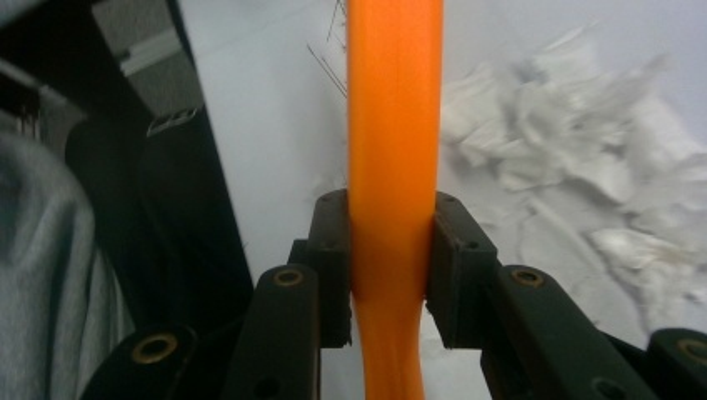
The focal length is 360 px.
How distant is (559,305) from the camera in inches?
2.48

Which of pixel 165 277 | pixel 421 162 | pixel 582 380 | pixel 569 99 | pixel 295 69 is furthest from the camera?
pixel 165 277

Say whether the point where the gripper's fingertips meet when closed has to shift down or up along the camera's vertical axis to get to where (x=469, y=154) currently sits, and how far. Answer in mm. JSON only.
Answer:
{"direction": "up", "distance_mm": 32}

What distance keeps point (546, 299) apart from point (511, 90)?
0.584 ft

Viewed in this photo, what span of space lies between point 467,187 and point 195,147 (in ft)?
0.83

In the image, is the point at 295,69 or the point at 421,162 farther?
the point at 295,69

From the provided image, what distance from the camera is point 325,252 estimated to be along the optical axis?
75 mm

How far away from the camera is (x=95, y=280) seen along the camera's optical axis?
0.28m

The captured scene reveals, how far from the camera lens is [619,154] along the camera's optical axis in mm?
188

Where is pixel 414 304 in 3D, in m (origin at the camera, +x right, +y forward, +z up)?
(0.016, 0.093, -0.027)

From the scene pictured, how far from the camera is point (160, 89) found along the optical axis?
1.15 meters

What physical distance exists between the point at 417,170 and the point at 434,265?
2.4 centimetres

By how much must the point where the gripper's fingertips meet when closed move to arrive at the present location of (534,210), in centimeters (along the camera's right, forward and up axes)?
(8.6, 7.6, 0.1)

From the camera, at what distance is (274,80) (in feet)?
0.80

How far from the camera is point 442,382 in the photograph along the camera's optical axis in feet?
0.56

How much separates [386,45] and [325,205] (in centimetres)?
4.2

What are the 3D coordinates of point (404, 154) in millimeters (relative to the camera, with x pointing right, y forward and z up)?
(12, 85, 11)

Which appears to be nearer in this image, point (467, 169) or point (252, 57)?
point (467, 169)

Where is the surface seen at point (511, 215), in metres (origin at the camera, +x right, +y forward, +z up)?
(0.083, 0.190, -0.009)

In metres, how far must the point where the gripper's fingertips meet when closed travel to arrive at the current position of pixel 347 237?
0.03

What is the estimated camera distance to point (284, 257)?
20.7cm

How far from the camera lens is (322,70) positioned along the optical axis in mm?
239

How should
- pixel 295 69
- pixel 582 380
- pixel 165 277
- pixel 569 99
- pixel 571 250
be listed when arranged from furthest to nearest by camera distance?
pixel 165 277 > pixel 295 69 > pixel 569 99 > pixel 571 250 > pixel 582 380

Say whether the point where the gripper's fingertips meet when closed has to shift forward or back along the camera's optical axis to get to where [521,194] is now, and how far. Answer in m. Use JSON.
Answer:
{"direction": "forward", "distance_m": 0.080}

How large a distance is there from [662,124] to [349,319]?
0.21 m

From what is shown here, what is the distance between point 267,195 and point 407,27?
6.23 inches

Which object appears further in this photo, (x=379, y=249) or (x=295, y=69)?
(x=295, y=69)
